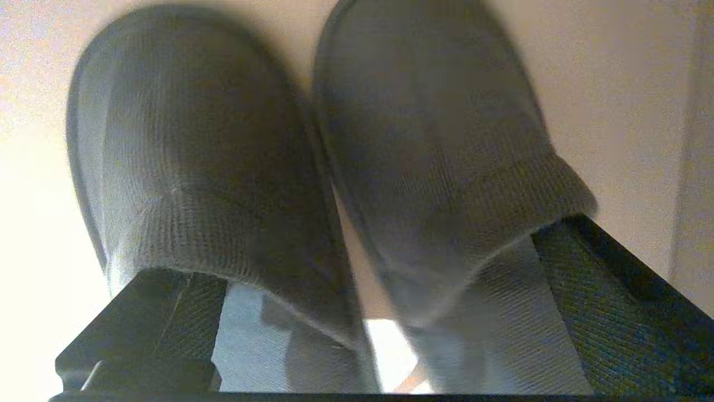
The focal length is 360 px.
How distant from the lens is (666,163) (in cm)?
17.1

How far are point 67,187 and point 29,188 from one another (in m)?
0.016

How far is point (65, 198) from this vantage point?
0.152 m

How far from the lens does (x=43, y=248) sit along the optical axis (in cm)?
15.4

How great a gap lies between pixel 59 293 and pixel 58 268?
11mm

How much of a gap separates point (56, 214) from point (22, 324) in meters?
0.050

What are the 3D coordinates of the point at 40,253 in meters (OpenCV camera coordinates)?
(-0.139, 0.022, 0.154)

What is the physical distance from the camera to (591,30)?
0.537 ft

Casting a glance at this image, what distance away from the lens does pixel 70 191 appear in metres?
0.152

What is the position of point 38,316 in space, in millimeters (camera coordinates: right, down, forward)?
(-139, 49, 153)

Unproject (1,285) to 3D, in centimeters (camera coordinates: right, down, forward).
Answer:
(-15.4, 3.6, 15.3)

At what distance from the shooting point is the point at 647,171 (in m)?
0.171

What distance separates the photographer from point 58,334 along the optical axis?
153 millimetres

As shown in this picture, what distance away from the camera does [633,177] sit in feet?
0.560

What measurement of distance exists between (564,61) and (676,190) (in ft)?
0.273

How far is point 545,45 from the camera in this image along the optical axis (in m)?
0.162
